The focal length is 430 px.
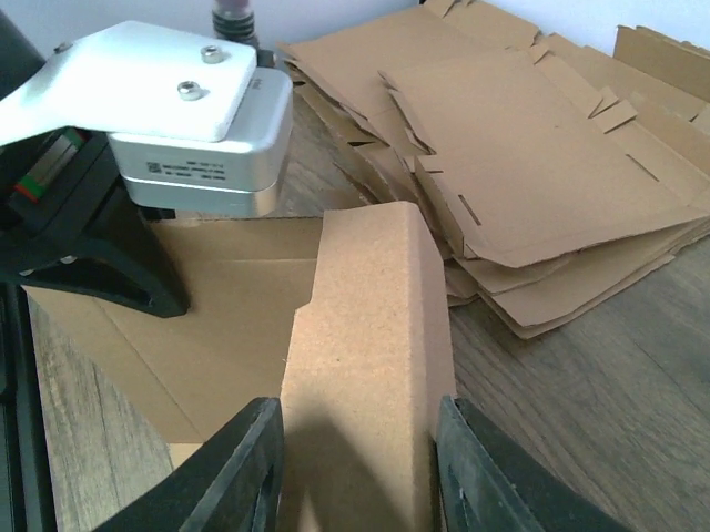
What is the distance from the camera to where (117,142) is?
105mm

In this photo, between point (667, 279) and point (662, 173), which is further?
point (662, 173)

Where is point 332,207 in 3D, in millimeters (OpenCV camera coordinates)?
(-22, -62, 464)

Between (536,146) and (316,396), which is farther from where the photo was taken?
(536,146)

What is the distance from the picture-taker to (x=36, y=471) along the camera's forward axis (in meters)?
0.323

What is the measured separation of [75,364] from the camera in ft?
1.239

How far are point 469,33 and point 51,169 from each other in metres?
0.699

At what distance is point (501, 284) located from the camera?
371mm

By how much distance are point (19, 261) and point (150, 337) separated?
0.106 metres

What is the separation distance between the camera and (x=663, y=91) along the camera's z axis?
500 millimetres

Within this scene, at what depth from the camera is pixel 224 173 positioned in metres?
0.109

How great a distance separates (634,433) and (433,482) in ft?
0.975

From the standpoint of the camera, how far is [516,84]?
0.561 m

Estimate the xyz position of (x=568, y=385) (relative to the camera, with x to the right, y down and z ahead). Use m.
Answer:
(0.168, 0.093, 0.335)

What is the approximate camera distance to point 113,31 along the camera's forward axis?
116 millimetres

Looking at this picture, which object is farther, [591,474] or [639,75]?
[639,75]

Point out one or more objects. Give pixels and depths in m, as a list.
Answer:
- box (534, 144): 0.492 m

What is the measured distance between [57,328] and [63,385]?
65mm
